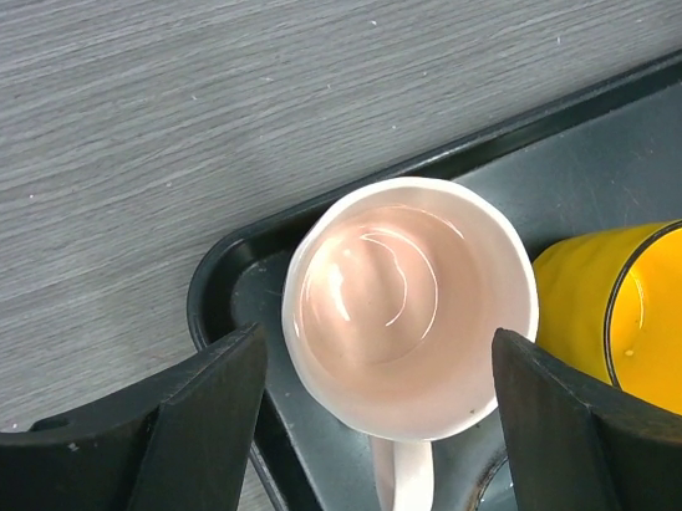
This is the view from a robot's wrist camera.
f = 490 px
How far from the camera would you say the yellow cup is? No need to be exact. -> 25 centimetres
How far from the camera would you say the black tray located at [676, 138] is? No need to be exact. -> 28 centimetres
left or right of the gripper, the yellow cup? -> Right
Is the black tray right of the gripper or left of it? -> Right
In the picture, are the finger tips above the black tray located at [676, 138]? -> No
